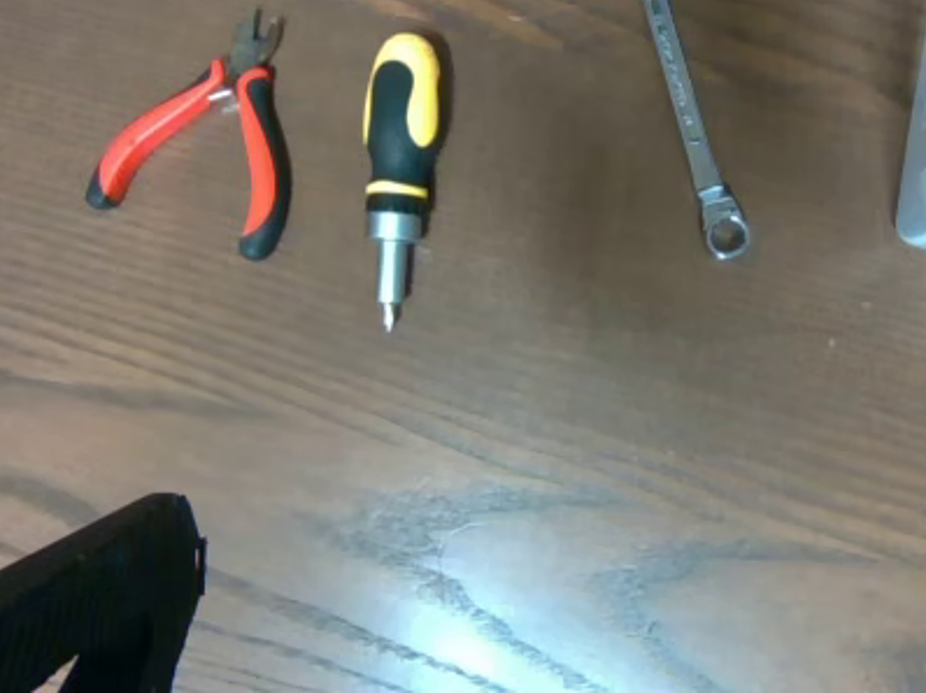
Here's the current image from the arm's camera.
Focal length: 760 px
Input: Any idea how wide the yellow-and-black screwdriver is, in mm?
Output: 24
Input: distance camera the slim metal wrench
Use mm.
Output: 316
Input: What's the camera depth reading for the yellow-and-black screwdriver, in mm?
Output: 300
Input: The yellow-and-black screwdriver, length end to end, in mm?
Output: 109
